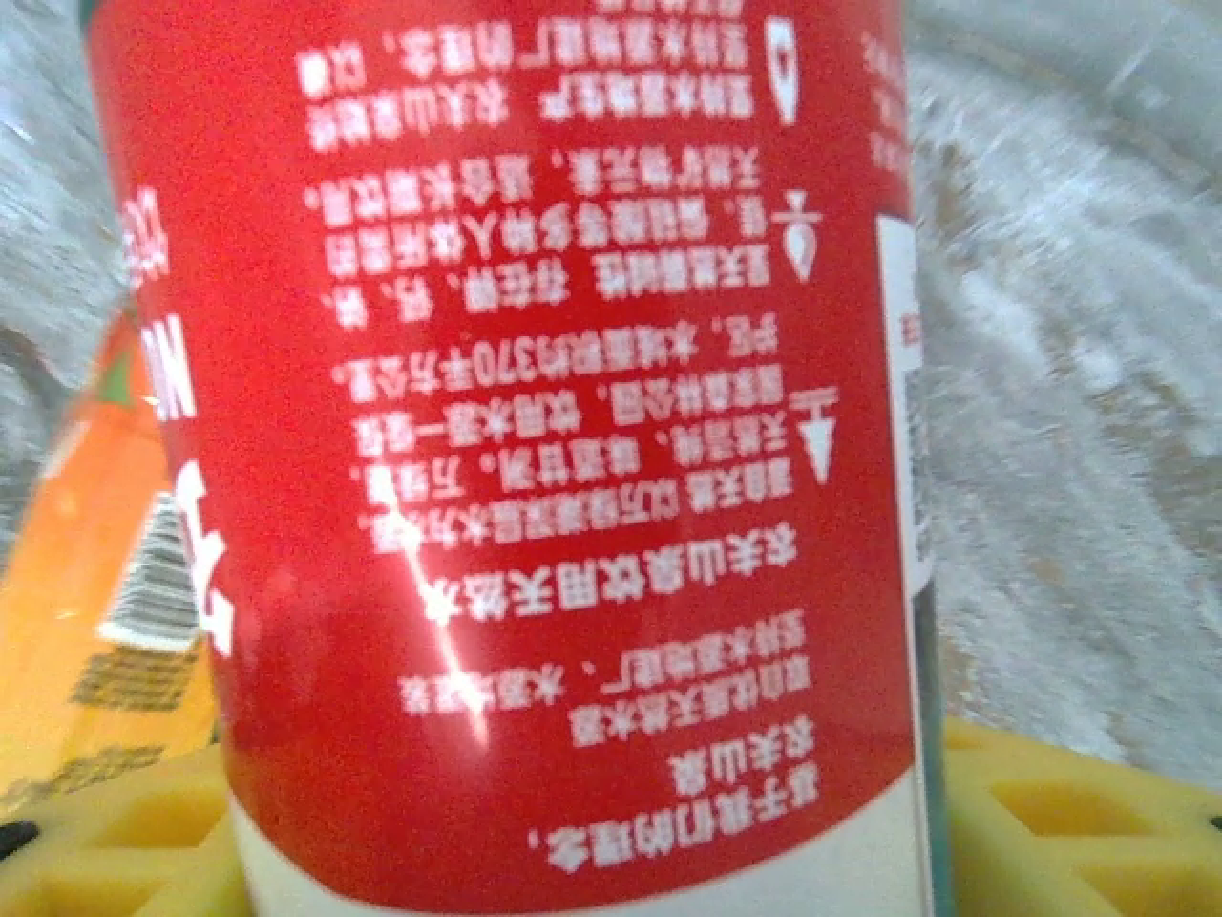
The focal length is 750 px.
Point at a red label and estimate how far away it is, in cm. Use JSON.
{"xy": [510, 310], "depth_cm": 4.9}
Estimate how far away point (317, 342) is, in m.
0.05
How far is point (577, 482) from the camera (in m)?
0.05
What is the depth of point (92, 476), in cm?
15.5
